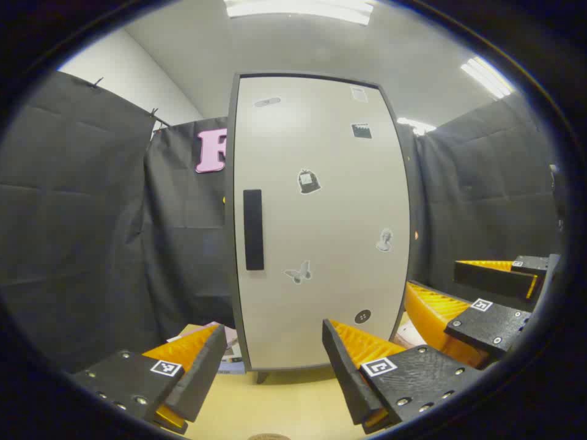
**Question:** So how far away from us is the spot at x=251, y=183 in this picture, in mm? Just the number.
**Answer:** 364

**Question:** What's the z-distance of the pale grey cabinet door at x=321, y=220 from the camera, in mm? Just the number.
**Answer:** 381

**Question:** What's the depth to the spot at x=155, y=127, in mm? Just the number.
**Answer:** 1063

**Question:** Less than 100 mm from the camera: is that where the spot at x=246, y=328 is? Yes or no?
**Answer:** no

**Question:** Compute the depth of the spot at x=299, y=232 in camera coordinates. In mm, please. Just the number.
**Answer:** 375

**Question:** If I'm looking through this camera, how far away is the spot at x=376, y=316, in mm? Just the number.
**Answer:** 402

